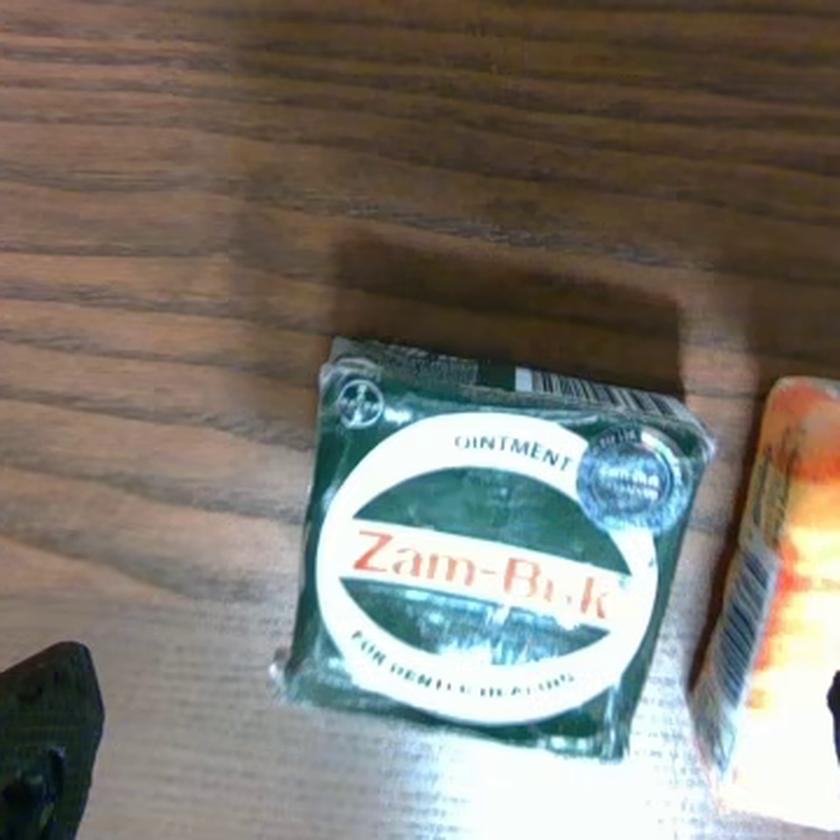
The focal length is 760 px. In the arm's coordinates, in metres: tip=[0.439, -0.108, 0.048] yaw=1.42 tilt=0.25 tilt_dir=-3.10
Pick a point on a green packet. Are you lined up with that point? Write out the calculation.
Green packet: at (507, 477)
Spot straight below the gripper: (461, 593)
Offset right in the image ≈ 0.007 m
Offset up in the image ≈ 0.019 m
Image right, in the arm's axes = (cos(yaw), sin(yaw)) = (cos(1.42), sin(1.42)) = (0.150, 0.989)
Image up, in the arm's axes = (-sin(yaw), cos(yaw)) = (-0.989, 0.150)
Move = offset right · image right + offset up · image up = 0.007 · (0.150, 0.989) + 0.019 · (-0.989, 0.150) = (-0.018, 0.010) m
New position = tip + move = (0.439, -0.108) + (-0.018, 0.010) = (0.421, -0.098) m
Distance to move = √((-0.018)² + 0.010²) = 0.021 m
Lined up (within 0.02 m)? 0.021 ≥ 0.02, so no
